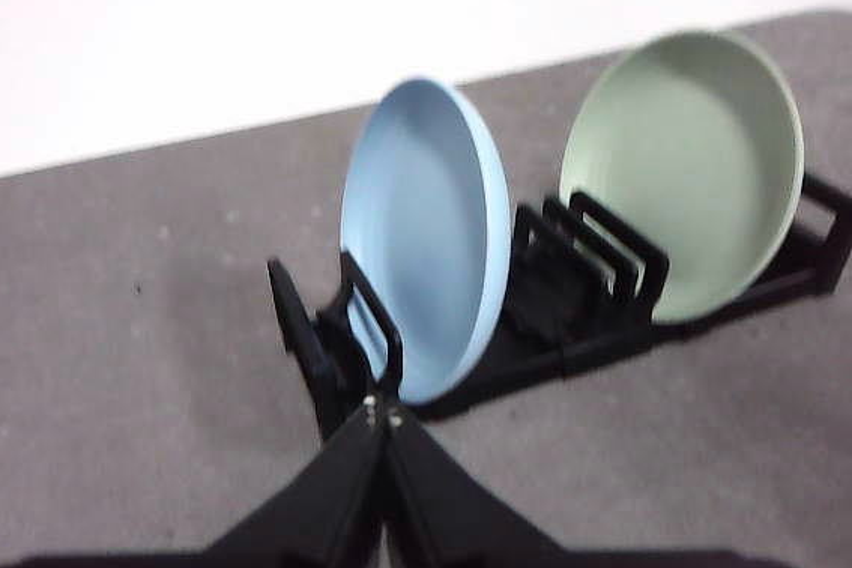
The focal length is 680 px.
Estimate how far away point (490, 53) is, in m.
0.861
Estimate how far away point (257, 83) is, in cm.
78.0
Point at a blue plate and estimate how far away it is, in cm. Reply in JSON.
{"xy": [426, 215], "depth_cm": 44.0}
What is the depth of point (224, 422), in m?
0.451
